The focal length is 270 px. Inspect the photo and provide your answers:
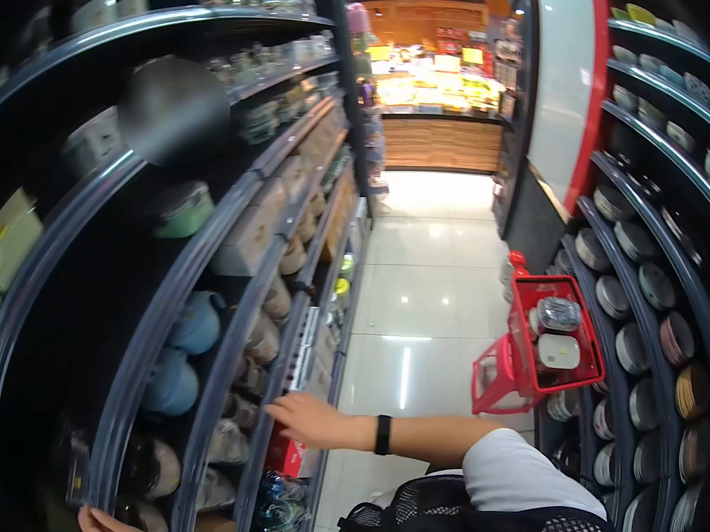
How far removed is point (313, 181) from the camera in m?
1.167

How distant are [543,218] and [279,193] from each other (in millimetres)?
1538

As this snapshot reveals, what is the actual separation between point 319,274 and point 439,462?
45.11 inches

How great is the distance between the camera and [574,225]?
1.101m

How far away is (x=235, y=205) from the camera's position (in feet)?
1.972

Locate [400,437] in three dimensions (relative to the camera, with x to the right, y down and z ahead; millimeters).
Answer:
(69, 264, 356)

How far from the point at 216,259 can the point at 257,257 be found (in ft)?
0.394

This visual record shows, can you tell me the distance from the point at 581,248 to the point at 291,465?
1695 millimetres

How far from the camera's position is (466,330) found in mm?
1839

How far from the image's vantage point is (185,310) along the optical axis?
562mm

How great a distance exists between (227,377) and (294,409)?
0.283 metres

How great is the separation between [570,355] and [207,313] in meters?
1.222

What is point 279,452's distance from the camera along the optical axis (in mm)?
927

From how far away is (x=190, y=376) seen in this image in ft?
1.646

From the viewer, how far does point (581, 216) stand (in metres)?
1.027

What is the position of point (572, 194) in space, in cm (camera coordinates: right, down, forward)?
(113.1, -39.1, 105.1)

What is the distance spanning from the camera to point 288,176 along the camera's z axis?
38.19 inches

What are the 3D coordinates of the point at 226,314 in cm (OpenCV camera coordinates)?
(-34.3, 12.5, 66.4)
